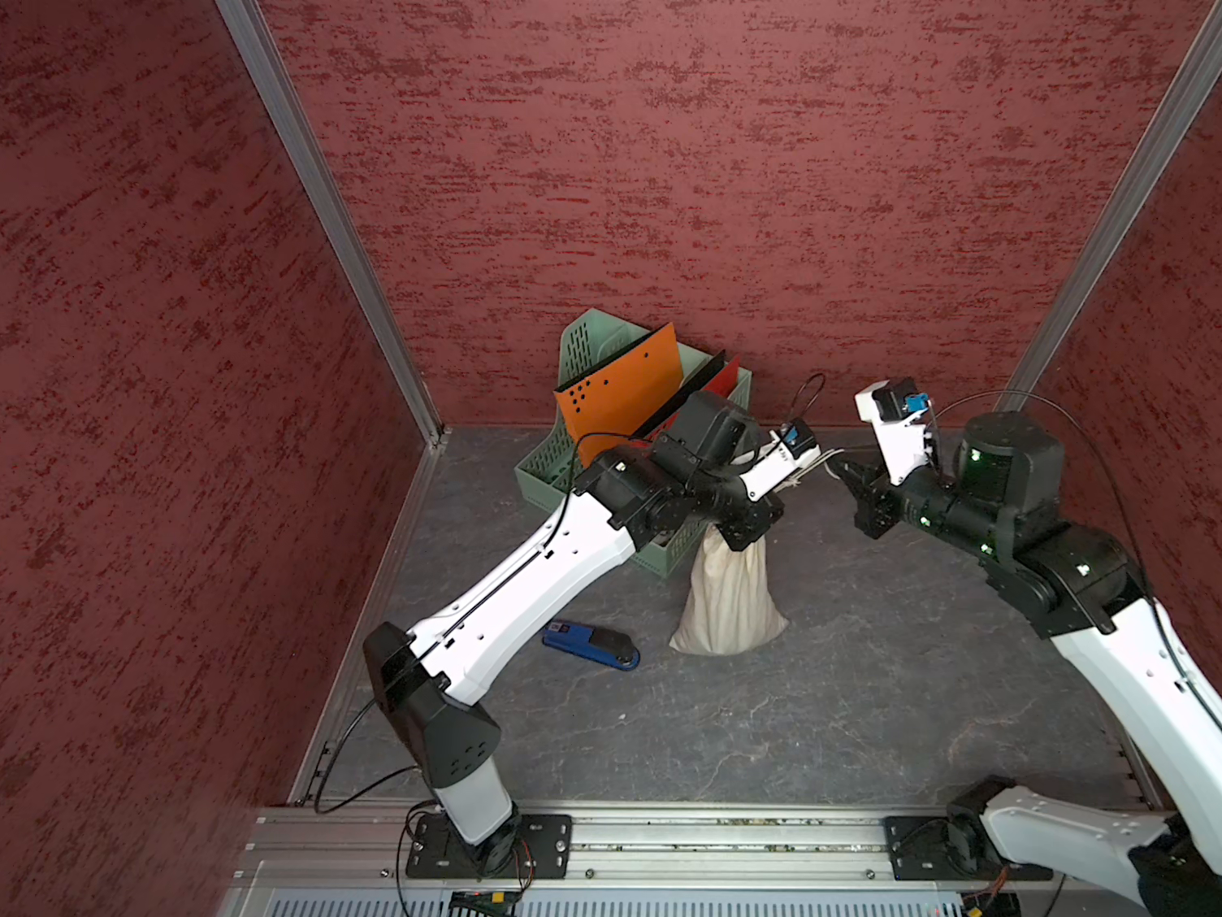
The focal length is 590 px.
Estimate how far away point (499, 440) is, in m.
1.22
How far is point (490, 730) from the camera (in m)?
0.48
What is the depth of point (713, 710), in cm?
86.9
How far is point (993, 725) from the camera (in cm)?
86.1
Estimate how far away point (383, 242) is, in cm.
95.3
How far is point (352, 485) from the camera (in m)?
0.99
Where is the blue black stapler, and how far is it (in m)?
(615, 649), 0.924 m
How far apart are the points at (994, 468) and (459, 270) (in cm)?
89.7
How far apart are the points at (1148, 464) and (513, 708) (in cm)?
100.0
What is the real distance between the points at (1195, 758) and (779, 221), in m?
0.82
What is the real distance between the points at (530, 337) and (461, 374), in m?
0.18
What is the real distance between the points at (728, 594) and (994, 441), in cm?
41.7
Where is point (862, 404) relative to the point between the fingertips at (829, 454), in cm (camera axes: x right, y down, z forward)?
0.7, -4.2, -9.5
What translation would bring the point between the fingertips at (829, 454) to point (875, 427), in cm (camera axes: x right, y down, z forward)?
1.7, -2.0, -10.3
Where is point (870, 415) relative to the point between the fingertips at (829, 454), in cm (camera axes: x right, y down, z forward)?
1.1, -3.0, -10.6
